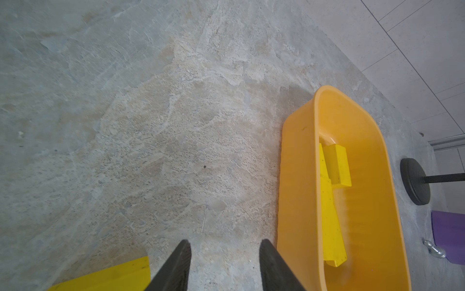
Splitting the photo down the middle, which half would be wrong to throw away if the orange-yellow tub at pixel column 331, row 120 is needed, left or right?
right
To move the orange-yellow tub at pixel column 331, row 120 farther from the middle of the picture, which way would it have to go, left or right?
right
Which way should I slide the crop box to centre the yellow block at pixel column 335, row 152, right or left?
right
